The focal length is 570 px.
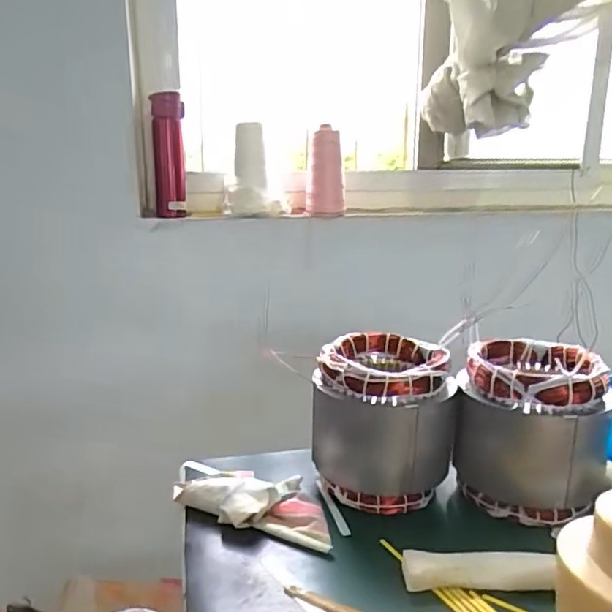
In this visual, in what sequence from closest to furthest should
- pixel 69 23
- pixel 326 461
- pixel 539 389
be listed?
1. pixel 539 389
2. pixel 326 461
3. pixel 69 23

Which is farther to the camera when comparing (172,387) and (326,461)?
(172,387)

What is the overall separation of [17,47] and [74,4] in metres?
0.193

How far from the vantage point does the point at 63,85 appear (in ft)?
3.312

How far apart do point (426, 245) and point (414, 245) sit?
0.024 metres

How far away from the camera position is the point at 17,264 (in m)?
1.172

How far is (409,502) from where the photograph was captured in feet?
1.950

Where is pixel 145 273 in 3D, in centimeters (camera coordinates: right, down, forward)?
(-30.9, -6.2, 108.5)

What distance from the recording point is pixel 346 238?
1.074 meters

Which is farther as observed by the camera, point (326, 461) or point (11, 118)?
point (11, 118)

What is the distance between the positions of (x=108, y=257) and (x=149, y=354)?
215 millimetres

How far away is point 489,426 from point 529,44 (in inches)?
31.48

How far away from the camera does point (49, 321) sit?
3.841ft

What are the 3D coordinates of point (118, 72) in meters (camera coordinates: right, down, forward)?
(-0.301, -0.374, 0.909)

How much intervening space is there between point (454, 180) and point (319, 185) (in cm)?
31.0

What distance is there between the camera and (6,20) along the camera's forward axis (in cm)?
99.8

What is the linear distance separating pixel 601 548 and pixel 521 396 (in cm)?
17.7

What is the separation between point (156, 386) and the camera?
116.6 centimetres

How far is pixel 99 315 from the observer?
1.145m

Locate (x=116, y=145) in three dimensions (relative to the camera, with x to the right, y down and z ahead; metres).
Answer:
(-0.330, -0.279, 0.983)

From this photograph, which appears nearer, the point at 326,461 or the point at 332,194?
the point at 326,461

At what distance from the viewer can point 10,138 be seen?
1133 millimetres

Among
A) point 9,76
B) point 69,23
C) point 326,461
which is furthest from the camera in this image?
point 9,76
